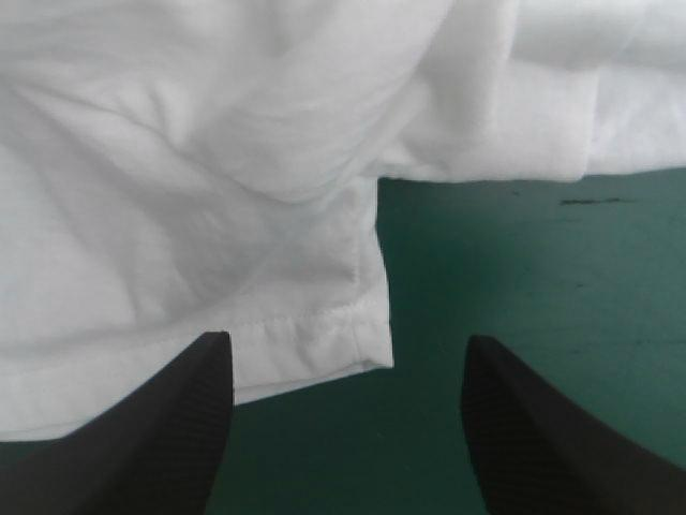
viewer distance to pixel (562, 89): 143 millimeters.
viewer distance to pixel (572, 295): 155 millimeters.
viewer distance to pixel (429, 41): 138 millimeters.
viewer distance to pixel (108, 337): 168 millimeters.
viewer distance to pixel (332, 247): 154 millimeters.
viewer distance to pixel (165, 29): 143 millimeters.
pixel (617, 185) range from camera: 148 millimeters.
